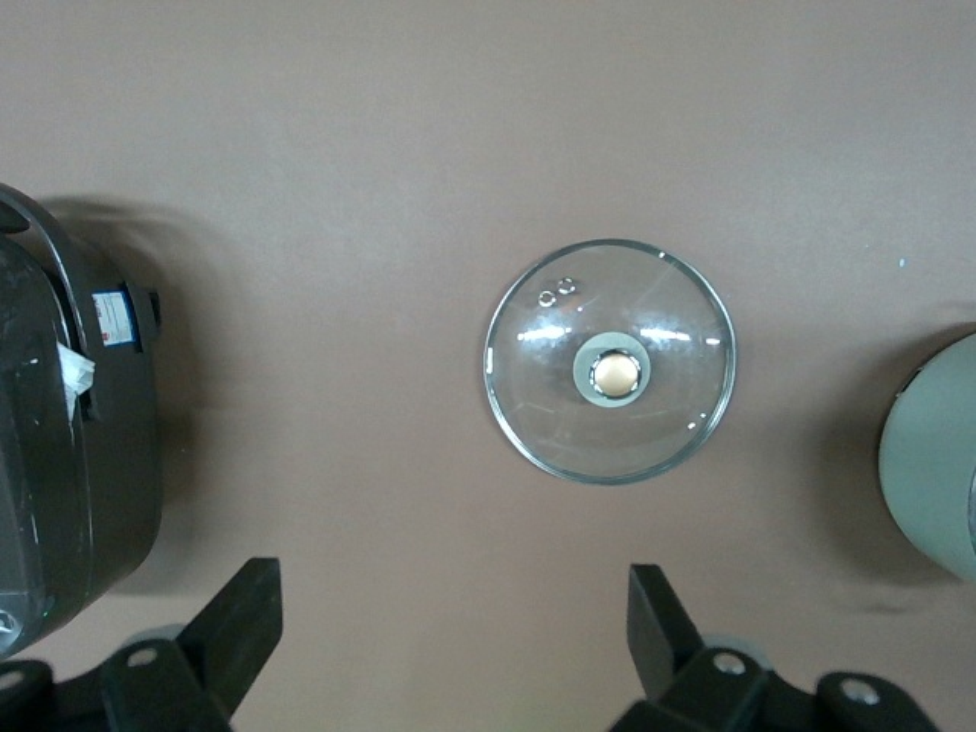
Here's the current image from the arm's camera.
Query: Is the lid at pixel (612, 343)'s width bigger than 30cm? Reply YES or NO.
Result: NO
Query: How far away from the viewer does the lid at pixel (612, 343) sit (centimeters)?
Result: 53.7
